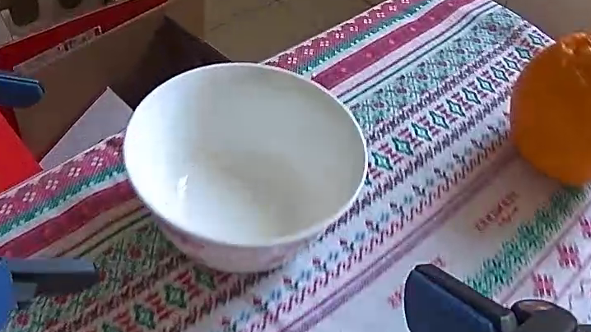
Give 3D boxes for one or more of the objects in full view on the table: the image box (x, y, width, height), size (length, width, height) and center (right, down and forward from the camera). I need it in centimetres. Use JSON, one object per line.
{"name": "white bowl", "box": [123, 63, 244, 210], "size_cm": [11.1, 10.6, 5.7], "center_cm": [-2.7, 0.7, 30.1]}

